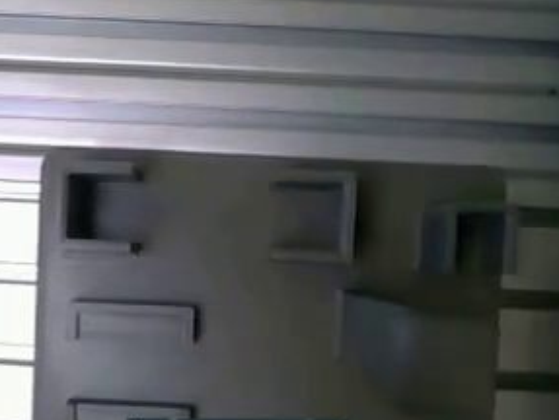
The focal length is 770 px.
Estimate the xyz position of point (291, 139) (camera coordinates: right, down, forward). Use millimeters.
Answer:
(4, -33, 373)

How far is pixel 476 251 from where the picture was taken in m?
0.36

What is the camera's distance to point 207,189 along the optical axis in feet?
1.19

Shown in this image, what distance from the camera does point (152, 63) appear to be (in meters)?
0.37

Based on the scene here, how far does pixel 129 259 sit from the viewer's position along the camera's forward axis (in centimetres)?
35.6

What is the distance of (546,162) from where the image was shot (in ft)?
1.27

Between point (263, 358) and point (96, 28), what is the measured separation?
17.6cm

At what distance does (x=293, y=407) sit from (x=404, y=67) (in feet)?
0.56

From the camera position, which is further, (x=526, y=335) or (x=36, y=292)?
(x=526, y=335)

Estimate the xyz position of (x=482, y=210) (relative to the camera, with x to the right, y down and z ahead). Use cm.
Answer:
(8.4, 0.1, 33.9)

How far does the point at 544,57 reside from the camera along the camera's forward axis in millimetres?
388

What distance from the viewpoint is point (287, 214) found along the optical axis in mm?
365

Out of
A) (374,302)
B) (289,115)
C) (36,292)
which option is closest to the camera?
(374,302)

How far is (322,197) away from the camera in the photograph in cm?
36.6

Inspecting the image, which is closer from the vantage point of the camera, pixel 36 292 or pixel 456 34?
pixel 36 292

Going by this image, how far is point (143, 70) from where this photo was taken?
0.37 metres

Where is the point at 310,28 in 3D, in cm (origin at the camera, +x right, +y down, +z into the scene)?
(1.3, -8.5, 37.8)

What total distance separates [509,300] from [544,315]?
0.73 inches

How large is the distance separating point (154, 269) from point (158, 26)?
0.379ft

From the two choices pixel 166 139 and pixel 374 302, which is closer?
pixel 374 302

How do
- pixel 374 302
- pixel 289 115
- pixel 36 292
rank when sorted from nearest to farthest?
1. pixel 374 302
2. pixel 36 292
3. pixel 289 115

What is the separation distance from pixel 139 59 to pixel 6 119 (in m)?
0.07

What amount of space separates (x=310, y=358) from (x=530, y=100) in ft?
0.53
